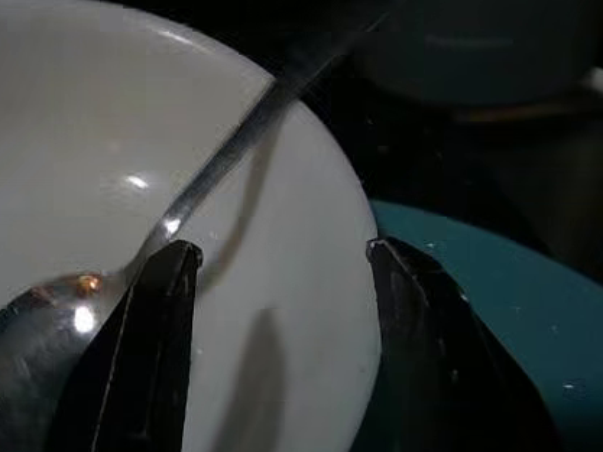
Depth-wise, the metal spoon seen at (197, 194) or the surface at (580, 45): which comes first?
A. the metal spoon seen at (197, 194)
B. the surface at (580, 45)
A

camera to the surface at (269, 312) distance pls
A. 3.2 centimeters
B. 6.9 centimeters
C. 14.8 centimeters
C

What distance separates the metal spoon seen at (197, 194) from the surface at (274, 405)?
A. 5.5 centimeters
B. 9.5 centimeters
A

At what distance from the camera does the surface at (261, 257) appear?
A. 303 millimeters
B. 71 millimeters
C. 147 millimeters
C

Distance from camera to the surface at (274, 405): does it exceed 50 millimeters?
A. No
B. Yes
B

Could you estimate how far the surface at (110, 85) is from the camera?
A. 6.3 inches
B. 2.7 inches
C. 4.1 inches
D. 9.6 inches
A

